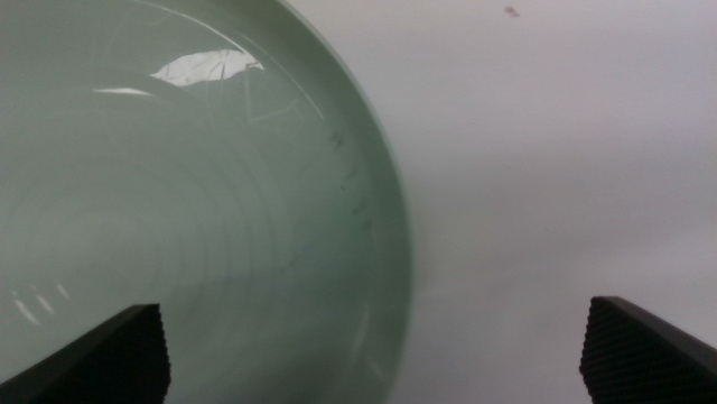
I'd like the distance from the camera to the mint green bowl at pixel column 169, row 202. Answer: 6.3 inches
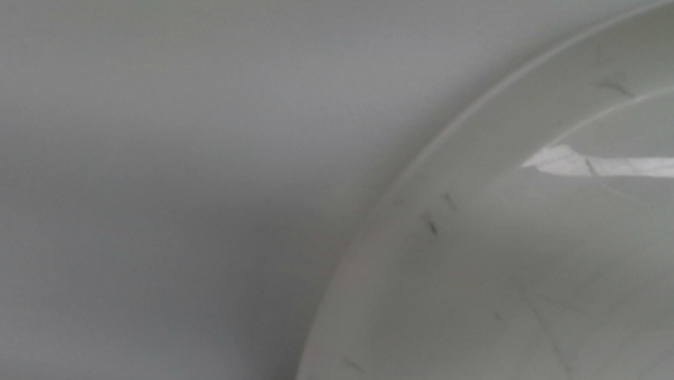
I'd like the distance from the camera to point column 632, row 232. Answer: 4.6 inches
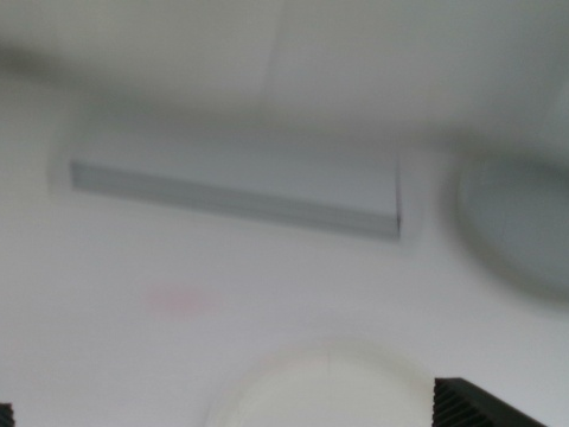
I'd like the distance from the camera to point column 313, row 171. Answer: 20.6 inches
